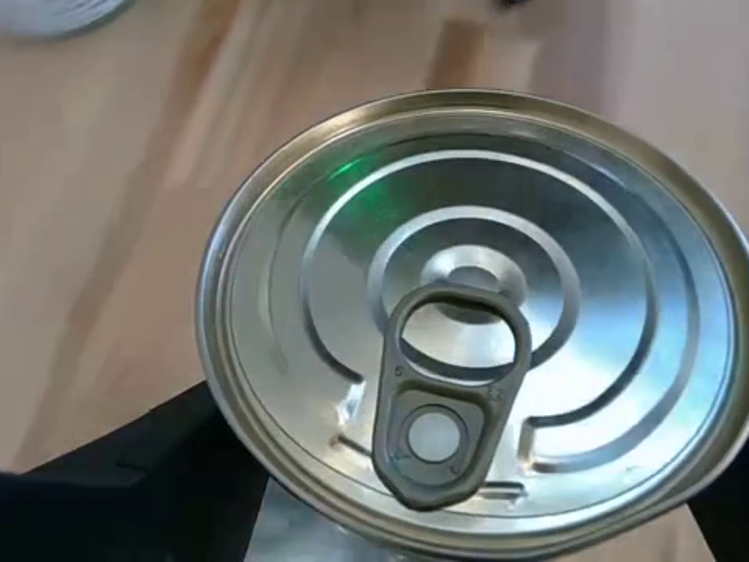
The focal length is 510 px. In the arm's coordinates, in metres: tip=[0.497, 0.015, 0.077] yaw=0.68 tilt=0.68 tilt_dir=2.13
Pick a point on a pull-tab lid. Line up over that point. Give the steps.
Pull-tab lid: at (486, 317)
Where the gripper would land: (470, 367)
Error right in the picture ≈ -0.004 m
Error up in the picture ≈ 0.003 m
Picture right, in the arm's axes = (cos(yaw), sin(yaw)) = (cos(0.68), sin(0.68)) = (0.778, 0.629)
Picture up, in the arm's axes = (-sin(yaw), cos(yaw)) = (-0.629, 0.778)
Move = error right × picture right + error up × picture up = -0.004 × (0.778, 0.629) + 0.003 × (-0.629, 0.778) = (-0.005, 0.000) m
Goal = tip + move = (0.497, 0.015) + (-0.005, 0.000) = (0.492, 0.015) m
Length of the move = √((-0.005)² + 0.000²) = 0.005 m
Lined up to begin with (within 0.02 m)? 0.005 < 0.02, so yes
